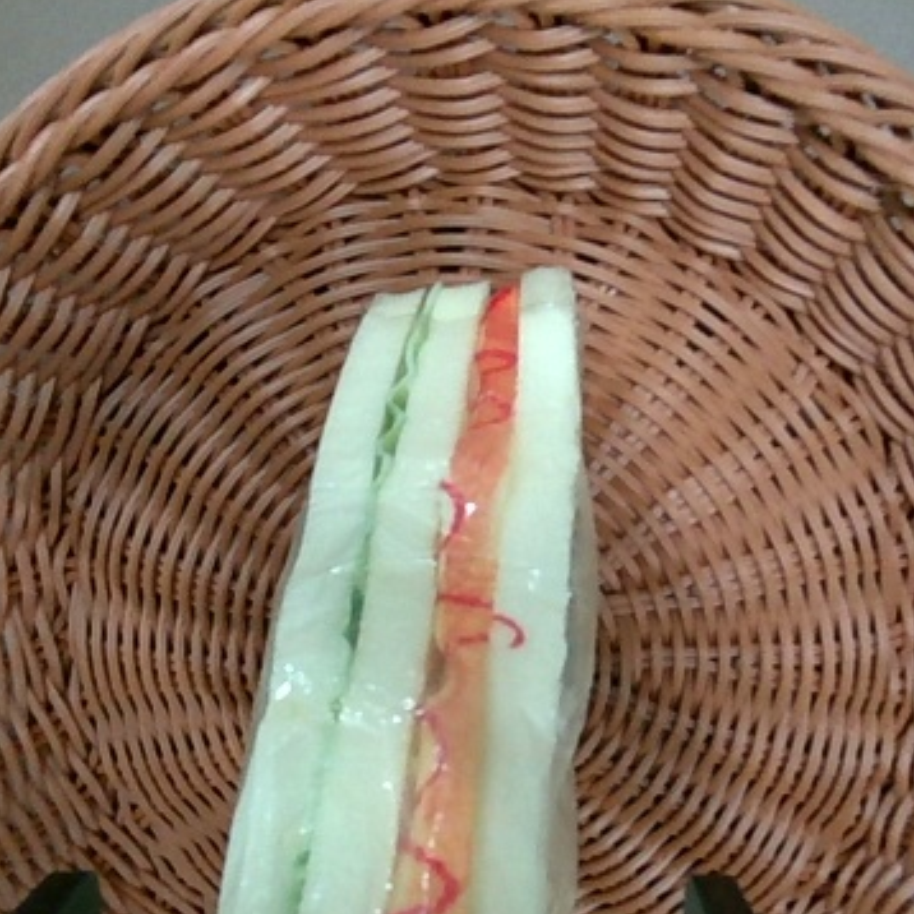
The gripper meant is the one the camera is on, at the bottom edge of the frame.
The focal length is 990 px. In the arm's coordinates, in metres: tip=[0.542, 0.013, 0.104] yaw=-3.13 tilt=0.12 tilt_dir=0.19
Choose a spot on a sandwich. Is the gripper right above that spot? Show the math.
Sandwich: at (417, 713)
Going straight down, the gripper lands at: (400, 889)
Gap right in the picture ≈ 0.003 m
Gap up in the picture ≈ 0.031 m
Picture right, in the arm's axes = (cos(yaw), sin(yaw)) = (cos(-3.13), sin(-3.13)) = (-1.000, -0.012)
Picture up, in the arm's axes = (-sin(yaw), cos(yaw)) = (0.012, -1.000)
Move = gap right · picture right + gap up · picture up = 0.003 · (-1.000, -0.012) + 0.031 · (0.012, -1.000) = (-0.003, -0.031) m
Target = tip + move = (0.542, 0.013) + (-0.003, -0.031) = (0.539, -0.018) m
Length of the move = √((-0.003)² + (-0.031)²) = 0.031 m
Lined up (within 0.02 m)? 0.031 ≥ 0.02, so no
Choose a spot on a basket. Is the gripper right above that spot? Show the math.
Basket: at (879, 455)
Going straight down, the gripper lands at: (400, 889)
Gap right in the picture ≈ 0.098 m
Gap up in the picture ≈ 0.065 m
Picture right, in the arm's axes = (cos(yaw), sin(yaw)) = (cos(-3.13), sin(-3.13)) = (-1.000, -0.012)
Picture up, in the arm's axes = (-sin(yaw), cos(yaw)) = (0.012, -1.000)
Move = gap right · picture right + gap up · picture up = 0.098 · (-1.000, -0.012) + 0.065 · (0.012, -1.000) = (-0.097, -0.066) m
Target = tip + move = (0.542, 0.013) + (-0.097, -0.066) = (0.445, -0.053) m
Length of the move = √((-0.097)² + (-0.066)²) = 0.117 m
Lined up (within 0.02 m)? 0.117 ≥ 0.02, so no
